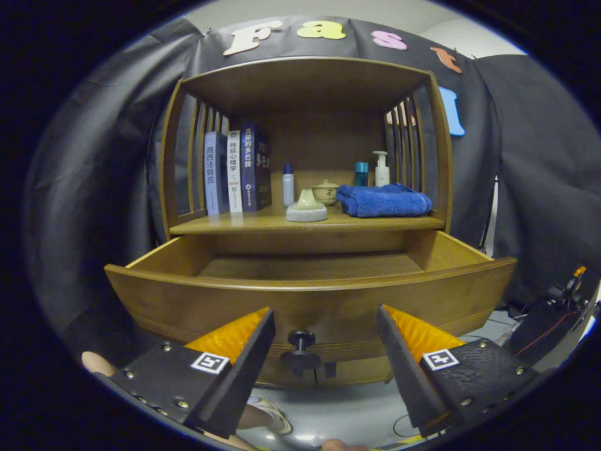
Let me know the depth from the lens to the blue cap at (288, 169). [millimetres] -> Roughly 571 millimetres.
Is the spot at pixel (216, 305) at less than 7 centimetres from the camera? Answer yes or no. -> no
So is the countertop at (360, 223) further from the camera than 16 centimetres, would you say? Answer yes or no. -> yes
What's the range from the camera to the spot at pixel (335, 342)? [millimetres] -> The camera is 160 millimetres from the spot at pixel (335, 342).
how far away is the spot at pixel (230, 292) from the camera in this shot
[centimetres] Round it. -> About 15 centimetres from the camera.
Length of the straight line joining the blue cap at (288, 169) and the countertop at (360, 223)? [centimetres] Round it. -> Just about 33 centimetres.
